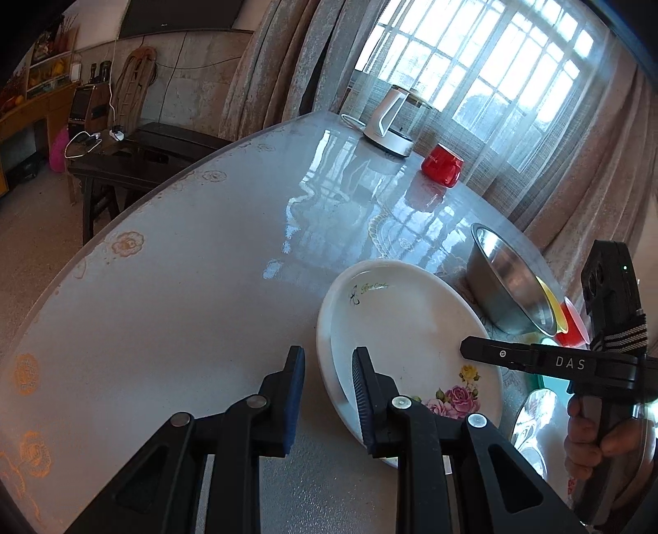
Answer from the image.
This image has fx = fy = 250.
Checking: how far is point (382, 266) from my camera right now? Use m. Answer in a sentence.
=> I'd say 0.179 m.
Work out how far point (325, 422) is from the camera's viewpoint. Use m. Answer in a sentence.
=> It's about 0.122 m away.
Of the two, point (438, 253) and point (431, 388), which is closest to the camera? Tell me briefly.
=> Point (431, 388), it seems.
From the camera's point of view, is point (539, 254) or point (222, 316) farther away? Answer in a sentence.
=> It would be point (539, 254).
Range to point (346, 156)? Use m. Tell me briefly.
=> About 0.394 m.
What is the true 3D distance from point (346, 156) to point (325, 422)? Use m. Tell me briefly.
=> 0.404 m or so.
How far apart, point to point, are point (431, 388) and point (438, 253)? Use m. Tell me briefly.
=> Best guess: 0.191 m.
